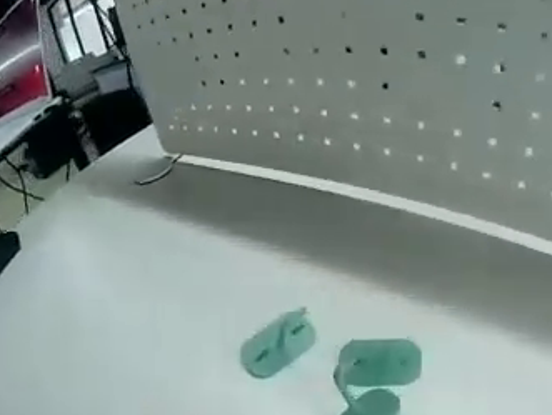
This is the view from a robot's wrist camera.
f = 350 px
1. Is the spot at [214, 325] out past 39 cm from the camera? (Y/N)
N
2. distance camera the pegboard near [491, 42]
16.3 cm
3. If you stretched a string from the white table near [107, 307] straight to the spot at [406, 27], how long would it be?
29.1 cm
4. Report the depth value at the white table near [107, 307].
24.8 cm
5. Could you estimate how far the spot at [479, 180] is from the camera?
21.8 cm
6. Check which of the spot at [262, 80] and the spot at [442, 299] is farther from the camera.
The spot at [262, 80]
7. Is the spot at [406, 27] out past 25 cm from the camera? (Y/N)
N
